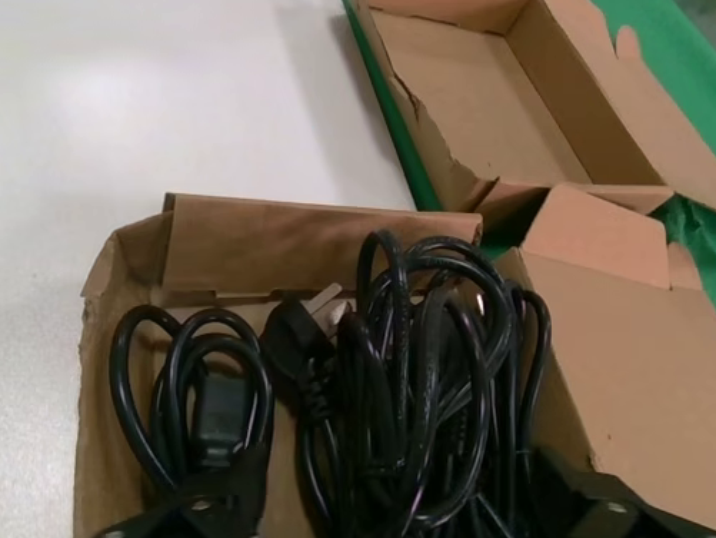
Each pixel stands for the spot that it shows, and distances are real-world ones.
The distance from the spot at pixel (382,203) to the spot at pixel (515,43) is 28.3 centimetres.
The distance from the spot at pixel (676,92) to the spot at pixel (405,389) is 62.5 centimetres.
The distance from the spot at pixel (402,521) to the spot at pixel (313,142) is 25.5 centimetres.
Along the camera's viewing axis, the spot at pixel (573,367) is 30.5 centimetres out.
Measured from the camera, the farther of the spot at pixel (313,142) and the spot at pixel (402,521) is the spot at pixel (313,142).
